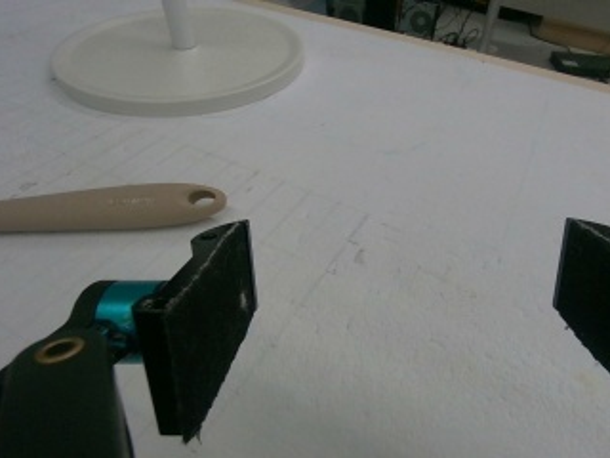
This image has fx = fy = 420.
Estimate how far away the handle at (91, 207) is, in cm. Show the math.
Physical size ≈ 2.1 cm
Edges: (90, 190), (93, 230)
Size in the image = sqrt((93 - 90)^2 + (230 - 190)^2) = 40 px
Depth = focal length * physical size / size in the image = 420 * 2.1 / 40 = 22.1 cm
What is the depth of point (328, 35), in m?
0.43
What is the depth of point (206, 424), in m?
0.15
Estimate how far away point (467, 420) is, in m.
0.16
